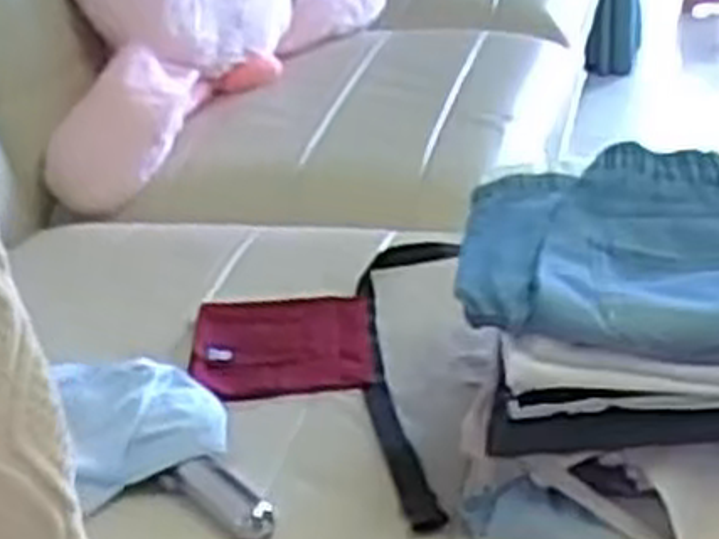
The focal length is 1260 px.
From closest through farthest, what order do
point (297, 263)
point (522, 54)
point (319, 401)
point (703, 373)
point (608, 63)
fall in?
point (703, 373), point (319, 401), point (297, 263), point (522, 54), point (608, 63)

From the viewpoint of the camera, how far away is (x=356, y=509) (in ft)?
3.389

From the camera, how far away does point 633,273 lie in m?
0.960

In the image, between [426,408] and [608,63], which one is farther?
[608,63]

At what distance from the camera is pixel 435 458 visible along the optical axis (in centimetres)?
106.2

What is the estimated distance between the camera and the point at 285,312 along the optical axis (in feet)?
4.302

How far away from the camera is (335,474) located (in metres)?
1.069

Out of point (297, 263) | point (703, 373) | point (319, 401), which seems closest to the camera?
point (703, 373)

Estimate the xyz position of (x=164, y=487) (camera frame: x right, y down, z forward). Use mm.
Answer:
(-164, 184, 1076)

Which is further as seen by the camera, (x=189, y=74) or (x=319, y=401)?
(x=189, y=74)

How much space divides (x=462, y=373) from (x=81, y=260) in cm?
51.5

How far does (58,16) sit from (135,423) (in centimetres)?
74.1

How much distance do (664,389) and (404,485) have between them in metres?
0.249

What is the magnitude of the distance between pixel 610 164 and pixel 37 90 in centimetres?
88.3

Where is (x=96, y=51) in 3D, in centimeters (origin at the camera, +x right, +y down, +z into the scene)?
(-34.2, -28.4, 167.6)

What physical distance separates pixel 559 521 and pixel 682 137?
1.987 metres

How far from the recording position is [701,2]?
2792 millimetres

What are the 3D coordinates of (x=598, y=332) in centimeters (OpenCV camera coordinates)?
(17.2, 4.6, 90.1)

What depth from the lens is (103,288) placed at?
4.682 feet

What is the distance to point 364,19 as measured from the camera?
82.23 inches

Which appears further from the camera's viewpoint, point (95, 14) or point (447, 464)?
point (95, 14)

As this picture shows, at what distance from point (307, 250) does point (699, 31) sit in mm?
1689

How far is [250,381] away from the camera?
3.961ft
